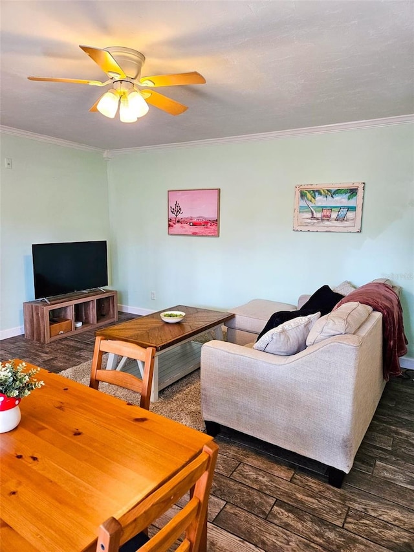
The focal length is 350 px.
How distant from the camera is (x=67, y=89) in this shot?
278 centimetres

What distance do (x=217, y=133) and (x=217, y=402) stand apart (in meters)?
3.14

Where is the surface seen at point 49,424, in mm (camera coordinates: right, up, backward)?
(-549, -516, -1219)

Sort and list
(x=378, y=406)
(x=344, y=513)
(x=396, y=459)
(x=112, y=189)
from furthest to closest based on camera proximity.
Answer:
(x=112, y=189), (x=378, y=406), (x=396, y=459), (x=344, y=513)

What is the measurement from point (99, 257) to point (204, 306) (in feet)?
5.40

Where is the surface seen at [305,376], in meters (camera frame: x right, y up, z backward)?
(0.54, -0.56, -1.93)

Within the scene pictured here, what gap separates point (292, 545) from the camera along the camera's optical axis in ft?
5.24

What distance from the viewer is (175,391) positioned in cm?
297

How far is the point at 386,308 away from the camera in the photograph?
8.27 feet

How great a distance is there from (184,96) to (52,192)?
8.49 feet

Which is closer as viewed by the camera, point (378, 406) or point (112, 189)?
point (378, 406)

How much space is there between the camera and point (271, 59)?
2246 millimetres

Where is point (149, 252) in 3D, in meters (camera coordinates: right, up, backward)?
(-0.88, 0.36, -5.30)

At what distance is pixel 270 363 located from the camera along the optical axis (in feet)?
6.74

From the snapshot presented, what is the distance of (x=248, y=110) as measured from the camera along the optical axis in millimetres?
3264

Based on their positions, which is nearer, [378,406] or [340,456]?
[340,456]

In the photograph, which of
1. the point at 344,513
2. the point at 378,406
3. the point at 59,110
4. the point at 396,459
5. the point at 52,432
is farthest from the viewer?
the point at 59,110

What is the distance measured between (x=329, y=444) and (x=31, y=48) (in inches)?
114

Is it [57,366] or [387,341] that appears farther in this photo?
[57,366]

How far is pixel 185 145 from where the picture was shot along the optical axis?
15.4 feet

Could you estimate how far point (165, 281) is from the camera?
5.20 metres

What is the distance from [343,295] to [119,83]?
8.73 feet

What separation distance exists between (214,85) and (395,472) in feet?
9.49
